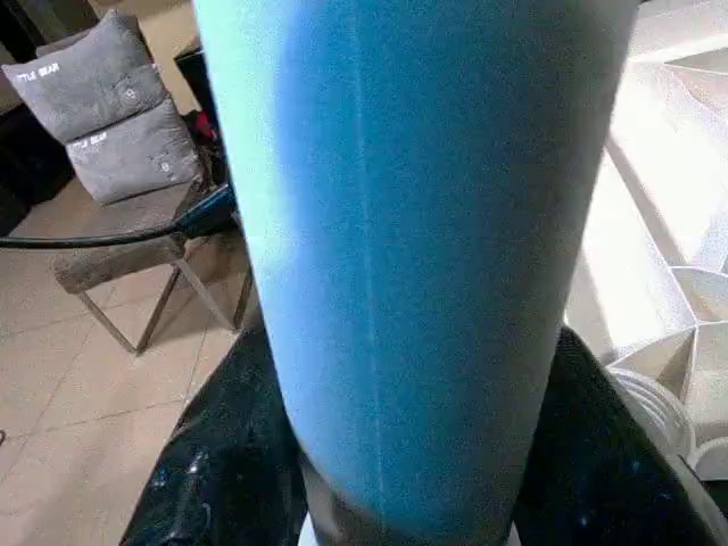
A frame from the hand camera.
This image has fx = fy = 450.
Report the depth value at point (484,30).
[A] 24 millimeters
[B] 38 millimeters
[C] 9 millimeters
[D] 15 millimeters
B
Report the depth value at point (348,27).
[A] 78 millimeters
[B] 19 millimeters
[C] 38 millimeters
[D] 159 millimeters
C
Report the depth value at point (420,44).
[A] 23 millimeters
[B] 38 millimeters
B
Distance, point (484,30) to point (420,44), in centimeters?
0.6 centimeters
